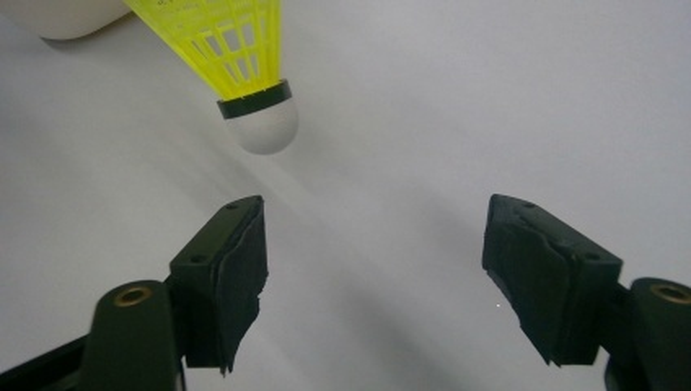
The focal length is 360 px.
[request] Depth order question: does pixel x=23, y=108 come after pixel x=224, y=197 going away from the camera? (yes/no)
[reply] Yes
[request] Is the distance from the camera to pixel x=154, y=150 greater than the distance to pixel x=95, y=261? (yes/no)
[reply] Yes
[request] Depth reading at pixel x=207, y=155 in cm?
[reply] 18.2
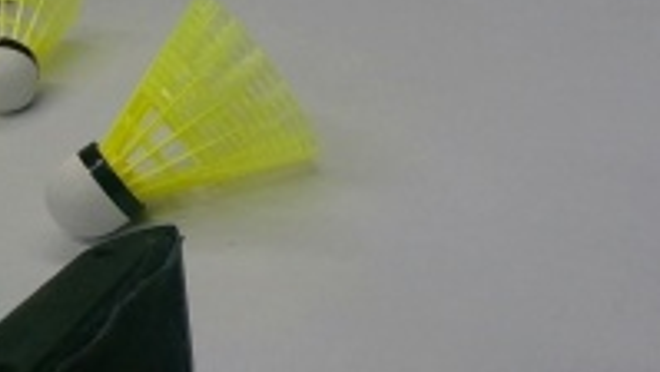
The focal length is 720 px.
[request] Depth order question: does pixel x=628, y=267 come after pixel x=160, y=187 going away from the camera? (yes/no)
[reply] No
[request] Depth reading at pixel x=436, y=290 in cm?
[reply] 19.4
